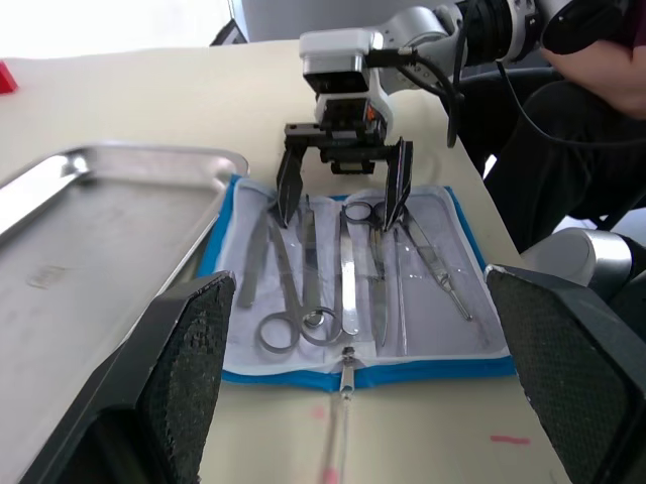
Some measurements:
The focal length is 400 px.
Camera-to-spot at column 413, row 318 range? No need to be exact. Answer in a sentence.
Along the camera's viewing axis, the spot at column 413, row 318 is 225 millimetres out.

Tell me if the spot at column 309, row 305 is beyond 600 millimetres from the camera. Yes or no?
No.

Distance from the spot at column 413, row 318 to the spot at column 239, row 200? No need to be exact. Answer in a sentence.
A string stretched from the spot at column 239, row 200 to the spot at column 413, row 318 would measure 145 millimetres.

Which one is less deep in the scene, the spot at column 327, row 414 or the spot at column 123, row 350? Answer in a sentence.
For the spot at column 327, row 414 versus the spot at column 123, row 350, closer to the camera is the spot at column 123, row 350.

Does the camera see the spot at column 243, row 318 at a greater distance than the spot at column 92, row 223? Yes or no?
No.

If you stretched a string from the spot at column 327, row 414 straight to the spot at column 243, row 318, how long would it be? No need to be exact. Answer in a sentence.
The distance from the spot at column 327, row 414 to the spot at column 243, row 318 is 74 millimetres.

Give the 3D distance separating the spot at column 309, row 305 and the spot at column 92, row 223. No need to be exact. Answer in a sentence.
Going straight from the spot at column 309, row 305 to the spot at column 92, row 223 covers 211 millimetres.

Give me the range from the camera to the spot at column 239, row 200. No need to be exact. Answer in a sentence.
From the lens, the spot at column 239, row 200 is about 285 millimetres away.

